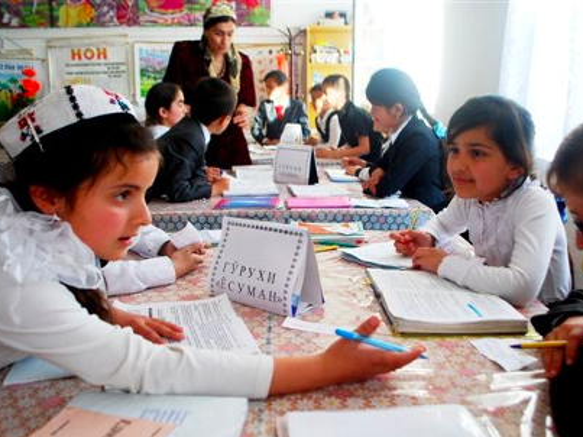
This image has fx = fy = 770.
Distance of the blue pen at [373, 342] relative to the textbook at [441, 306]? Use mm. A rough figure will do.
~257 mm.
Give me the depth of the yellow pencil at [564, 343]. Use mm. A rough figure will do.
~1022 mm.
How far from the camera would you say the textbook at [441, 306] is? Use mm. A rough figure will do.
~1256 mm.
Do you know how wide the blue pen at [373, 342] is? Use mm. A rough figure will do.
~8 mm.
